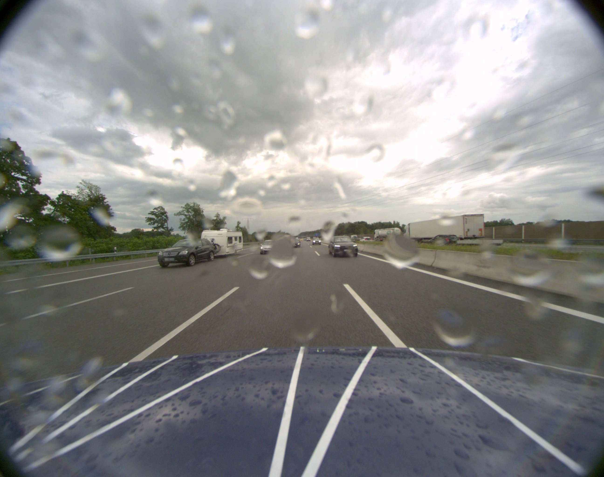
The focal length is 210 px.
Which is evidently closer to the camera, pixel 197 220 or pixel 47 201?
pixel 47 201

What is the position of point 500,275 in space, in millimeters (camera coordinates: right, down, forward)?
(6235, 1102, 6702)

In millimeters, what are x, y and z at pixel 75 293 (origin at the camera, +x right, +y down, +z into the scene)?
(-7955, 1820, 7404)

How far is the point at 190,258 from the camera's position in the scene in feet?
43.4

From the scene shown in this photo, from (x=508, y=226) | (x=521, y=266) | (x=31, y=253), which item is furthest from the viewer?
(x=508, y=226)

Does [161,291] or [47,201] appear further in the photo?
[47,201]

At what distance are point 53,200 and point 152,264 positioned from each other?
13567 millimetres

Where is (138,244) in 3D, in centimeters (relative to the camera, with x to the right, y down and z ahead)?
(-2048, 44, 2638)

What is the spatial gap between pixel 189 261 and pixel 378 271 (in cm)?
1098

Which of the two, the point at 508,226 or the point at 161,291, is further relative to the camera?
the point at 508,226

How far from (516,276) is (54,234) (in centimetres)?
3193

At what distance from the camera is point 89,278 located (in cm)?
1025

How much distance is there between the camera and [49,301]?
643 cm

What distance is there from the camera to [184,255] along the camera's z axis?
12.9m

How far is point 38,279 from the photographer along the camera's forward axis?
35.4 ft

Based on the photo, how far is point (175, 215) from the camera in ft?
205

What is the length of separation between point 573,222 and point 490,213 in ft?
47.9

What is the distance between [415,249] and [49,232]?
31689mm

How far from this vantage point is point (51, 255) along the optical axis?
1728 centimetres

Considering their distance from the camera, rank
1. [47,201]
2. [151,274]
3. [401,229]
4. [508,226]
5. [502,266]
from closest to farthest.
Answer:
[502,266], [151,274], [47,201], [508,226], [401,229]

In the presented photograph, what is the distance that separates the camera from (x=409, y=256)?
12.6 m

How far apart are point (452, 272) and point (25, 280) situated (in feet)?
65.6

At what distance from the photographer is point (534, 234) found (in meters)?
33.3
